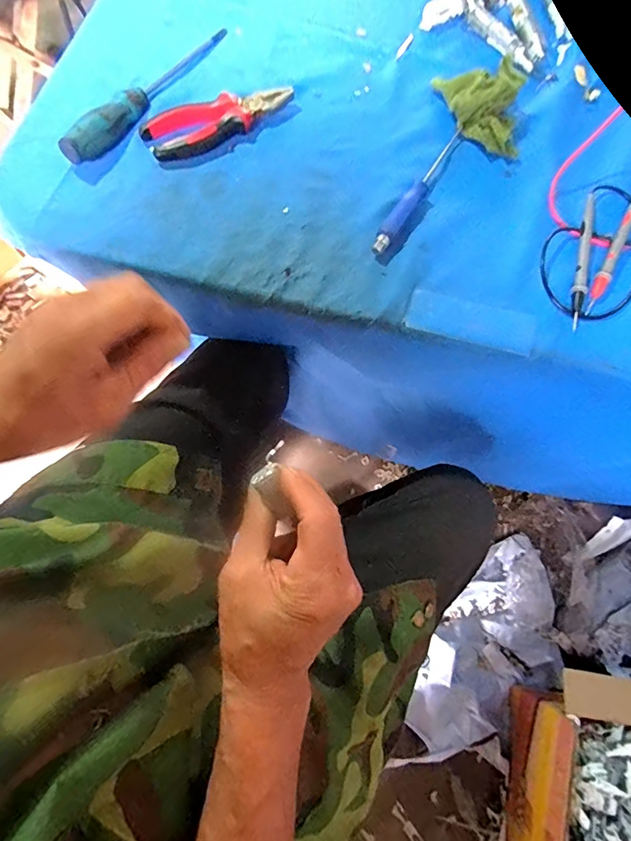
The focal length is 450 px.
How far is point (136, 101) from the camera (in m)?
0.463
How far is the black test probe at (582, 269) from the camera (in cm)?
42.6
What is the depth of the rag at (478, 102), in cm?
47.3
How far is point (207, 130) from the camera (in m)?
0.461
